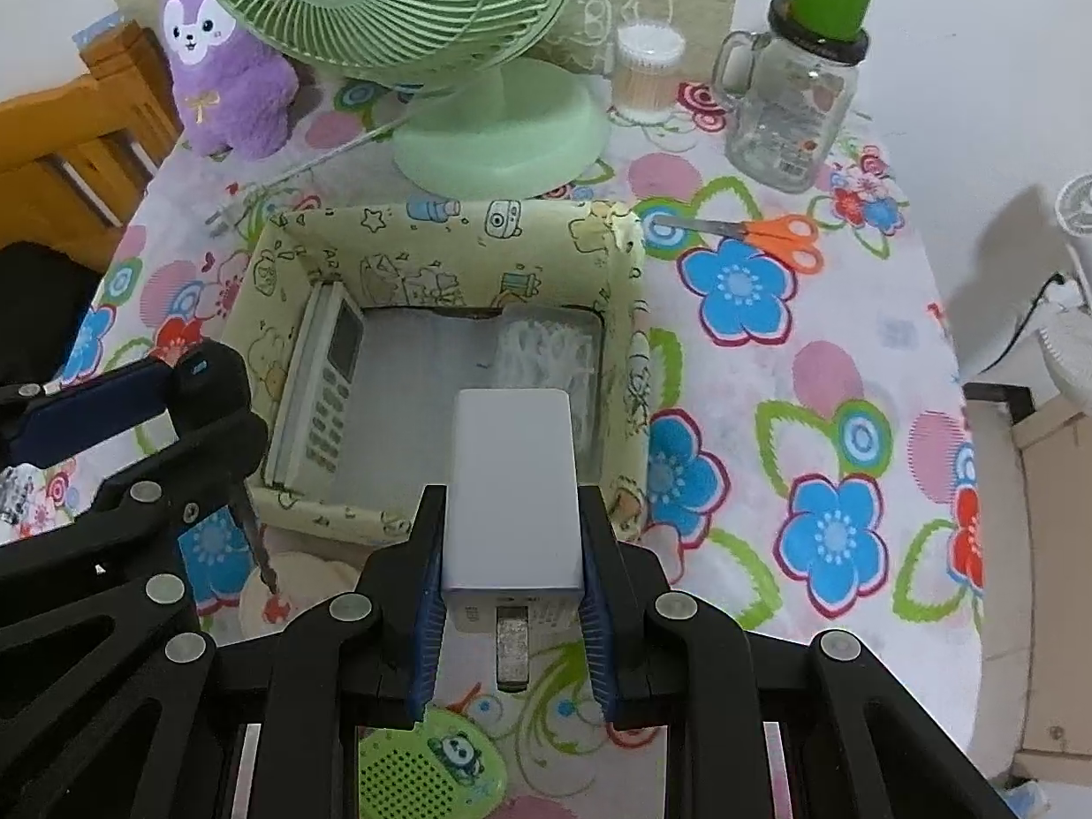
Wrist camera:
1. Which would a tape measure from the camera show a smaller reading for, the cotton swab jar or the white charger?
the white charger
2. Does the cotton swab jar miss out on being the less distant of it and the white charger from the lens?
yes
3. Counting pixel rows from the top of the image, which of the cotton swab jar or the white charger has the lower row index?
the cotton swab jar
